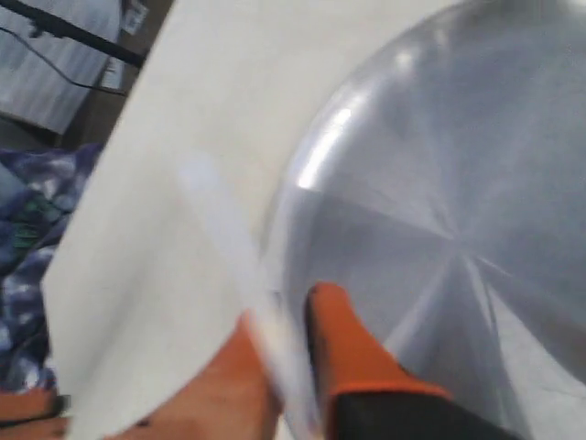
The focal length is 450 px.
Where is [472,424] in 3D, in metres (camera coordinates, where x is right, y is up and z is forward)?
(0.024, -0.029, 0.060)

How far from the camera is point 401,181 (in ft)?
0.816

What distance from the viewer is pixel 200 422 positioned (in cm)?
6.3

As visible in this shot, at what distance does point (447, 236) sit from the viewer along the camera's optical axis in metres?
0.219

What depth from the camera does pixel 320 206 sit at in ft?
0.944

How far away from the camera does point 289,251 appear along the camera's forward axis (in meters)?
0.294

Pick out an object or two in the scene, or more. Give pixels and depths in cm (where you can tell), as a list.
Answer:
- plate (430, 165): 23.8 cm
- bluish patterned cloth (27, 238)
- stick (240, 248)

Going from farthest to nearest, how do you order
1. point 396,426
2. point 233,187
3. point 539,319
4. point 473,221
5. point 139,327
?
point 139,327 > point 233,187 > point 473,221 > point 539,319 > point 396,426

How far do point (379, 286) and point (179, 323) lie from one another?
20.5 cm

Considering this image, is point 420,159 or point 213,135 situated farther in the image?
point 213,135

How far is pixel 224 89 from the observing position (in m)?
0.441

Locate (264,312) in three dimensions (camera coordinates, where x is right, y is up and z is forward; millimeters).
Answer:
(-6, -25, 102)

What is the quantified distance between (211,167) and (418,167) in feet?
0.736

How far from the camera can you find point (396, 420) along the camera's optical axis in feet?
0.202

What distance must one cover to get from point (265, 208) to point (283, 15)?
0.610 ft

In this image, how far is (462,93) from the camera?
0.237 meters

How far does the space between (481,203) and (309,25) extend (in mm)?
226

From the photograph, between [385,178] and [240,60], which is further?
[240,60]
